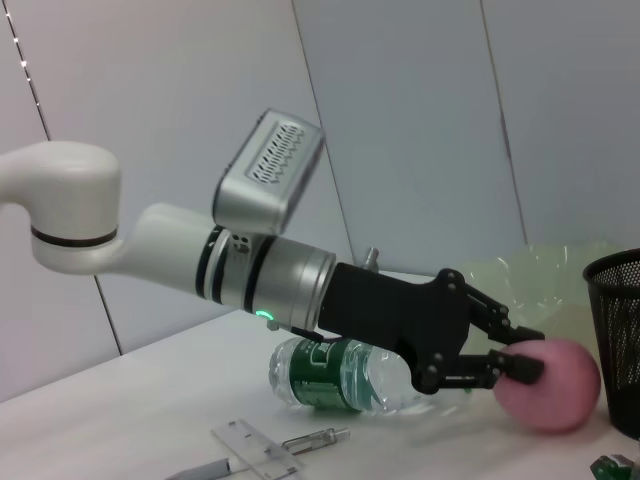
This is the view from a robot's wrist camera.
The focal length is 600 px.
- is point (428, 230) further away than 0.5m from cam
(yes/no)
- yes
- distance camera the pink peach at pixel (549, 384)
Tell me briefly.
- The z-distance from the camera to the pink peach at pixel (549, 384) is 0.39m.
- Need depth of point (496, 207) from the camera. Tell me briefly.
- Seen from the camera, point (496, 207) lies at a depth of 0.71m.
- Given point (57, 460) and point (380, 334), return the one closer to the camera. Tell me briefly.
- Depth-wise, of point (57, 460) and point (380, 334), the nearer is point (380, 334).
